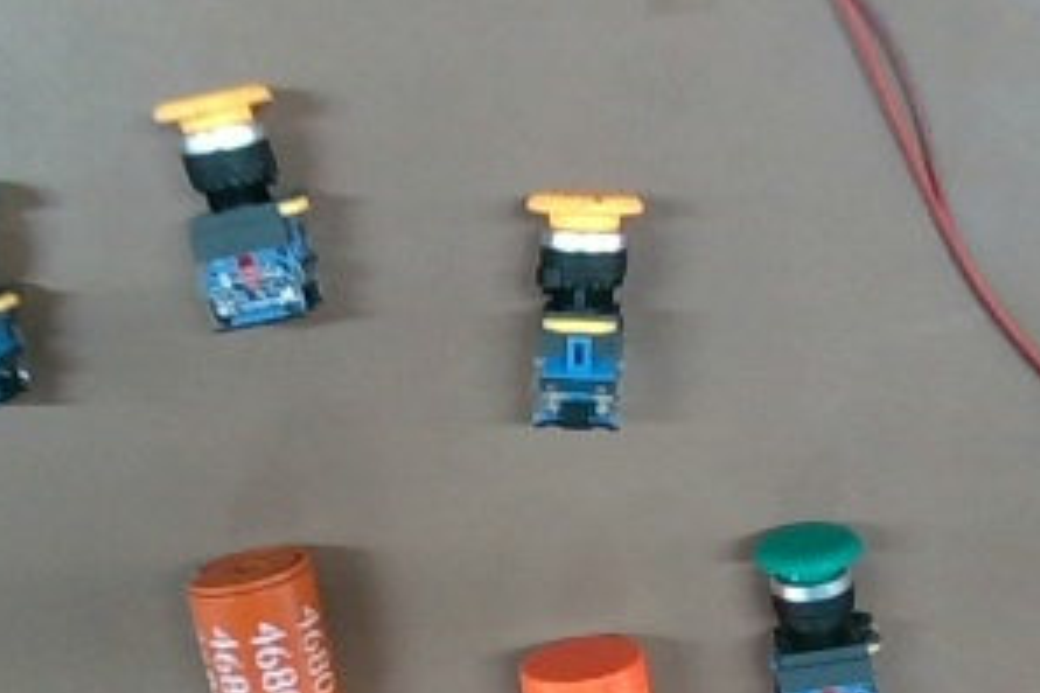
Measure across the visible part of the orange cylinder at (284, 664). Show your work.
Physical span ~ 4.3 cm
Edges: (210, 682), (329, 655)
Span in pixels = sqrt((329 - 210)**2 + (682 - 655)**2) = 122 px
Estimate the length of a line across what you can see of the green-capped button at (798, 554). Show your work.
Physical span ~ 3.6 cm
Edges: (754, 554), (859, 554)
Span in pixels = 859 - 754 = 105 px
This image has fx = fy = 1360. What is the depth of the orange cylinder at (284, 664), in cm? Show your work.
Depth = focal length * physical span / span in pixels = 1360 * 4.3 / 122 = 47.9 cm
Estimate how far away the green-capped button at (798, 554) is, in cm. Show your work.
Depth = focal length * physical span / span in pixels = 1360 * 3.6 / 105 = 46.6 cm
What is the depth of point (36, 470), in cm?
50.8
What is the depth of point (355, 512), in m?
0.507
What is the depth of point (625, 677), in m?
0.479
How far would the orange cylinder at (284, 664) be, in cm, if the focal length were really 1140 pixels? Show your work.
Depth = focal length * physical span / span in pixels = 1140 * 4.3 / 122 = 40.2 cm
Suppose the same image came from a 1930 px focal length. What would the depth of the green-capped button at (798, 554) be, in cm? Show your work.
Depth = focal length * physical span / span in pixels = 1930 * 3.6 / 105 = 66.2 cm
